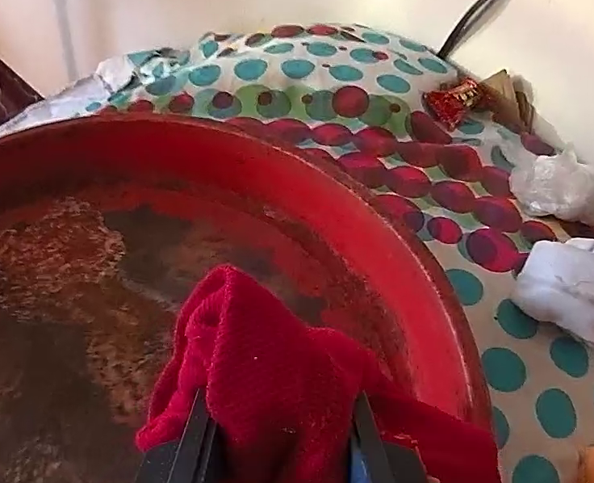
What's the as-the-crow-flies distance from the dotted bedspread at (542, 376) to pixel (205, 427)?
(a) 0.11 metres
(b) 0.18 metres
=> (b)
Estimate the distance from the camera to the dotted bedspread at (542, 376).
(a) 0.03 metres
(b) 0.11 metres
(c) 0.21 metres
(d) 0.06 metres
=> (c)
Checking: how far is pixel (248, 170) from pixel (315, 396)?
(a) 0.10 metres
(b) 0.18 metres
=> (b)
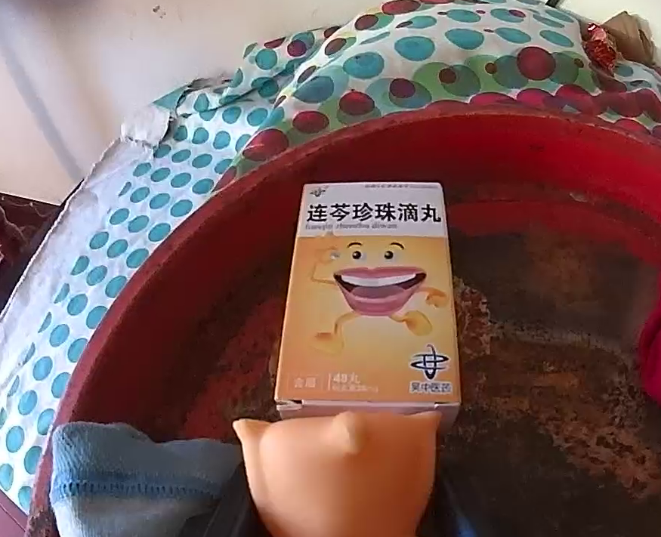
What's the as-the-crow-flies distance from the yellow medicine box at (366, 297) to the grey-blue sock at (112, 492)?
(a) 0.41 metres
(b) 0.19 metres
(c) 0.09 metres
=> (c)
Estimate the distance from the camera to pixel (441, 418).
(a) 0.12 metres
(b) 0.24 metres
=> (a)
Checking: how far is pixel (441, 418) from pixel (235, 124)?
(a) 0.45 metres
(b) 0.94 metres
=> (a)
